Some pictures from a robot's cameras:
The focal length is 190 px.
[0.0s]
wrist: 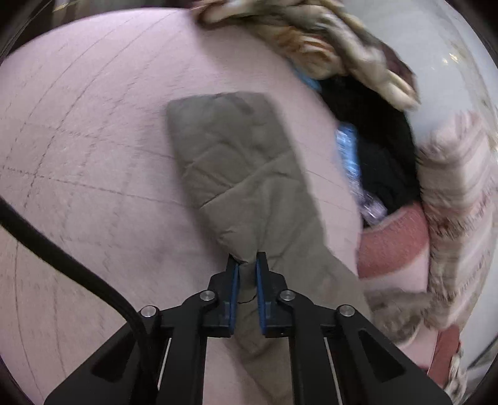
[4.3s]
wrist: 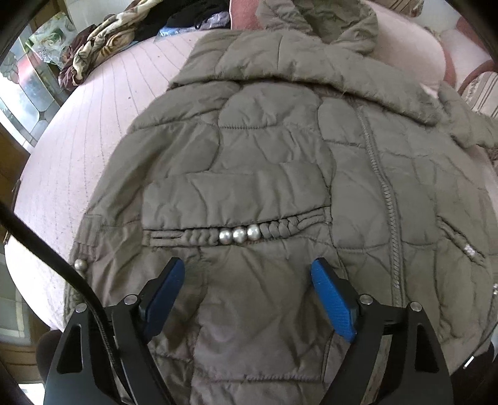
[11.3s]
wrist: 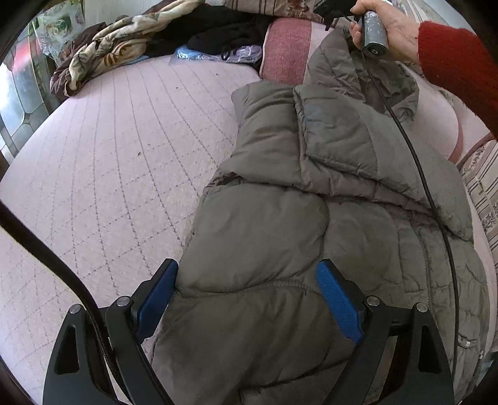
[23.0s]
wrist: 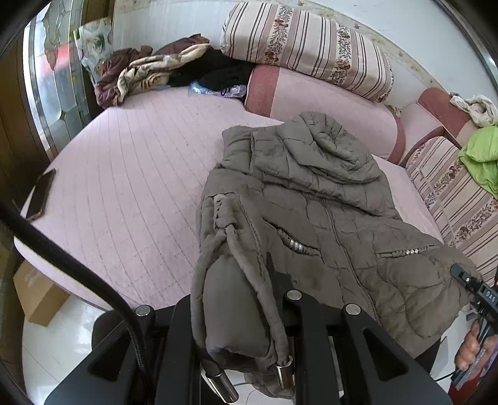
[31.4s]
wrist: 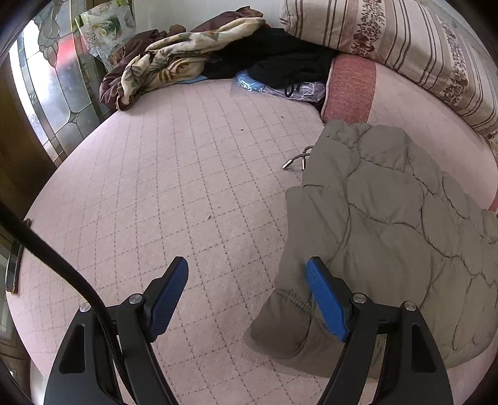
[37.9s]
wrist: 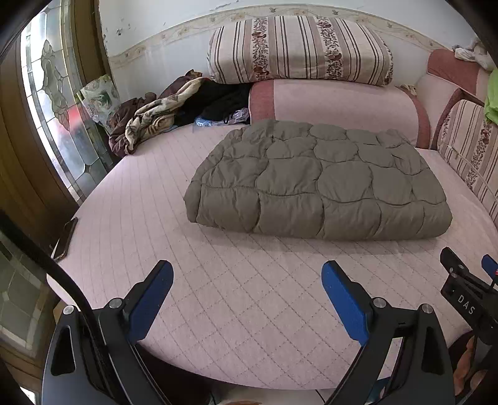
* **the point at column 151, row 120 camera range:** 69.9 cm
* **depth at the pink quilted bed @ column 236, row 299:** 25.2 cm
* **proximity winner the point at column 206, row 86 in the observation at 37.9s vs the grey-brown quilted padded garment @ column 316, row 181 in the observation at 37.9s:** the grey-brown quilted padded garment @ column 316, row 181 in the observation at 37.9s
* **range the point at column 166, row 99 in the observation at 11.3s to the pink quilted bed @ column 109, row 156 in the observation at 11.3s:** 15.1 cm
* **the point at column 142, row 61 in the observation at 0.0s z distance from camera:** 10.0 cm
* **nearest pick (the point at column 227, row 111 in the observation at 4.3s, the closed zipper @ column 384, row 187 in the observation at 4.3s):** the closed zipper @ column 384, row 187 in the observation at 4.3s
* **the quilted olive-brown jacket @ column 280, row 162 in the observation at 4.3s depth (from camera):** 15.3 cm
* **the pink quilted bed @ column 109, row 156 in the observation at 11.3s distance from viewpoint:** 19.2 cm
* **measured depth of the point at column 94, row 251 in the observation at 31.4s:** 20.0 cm
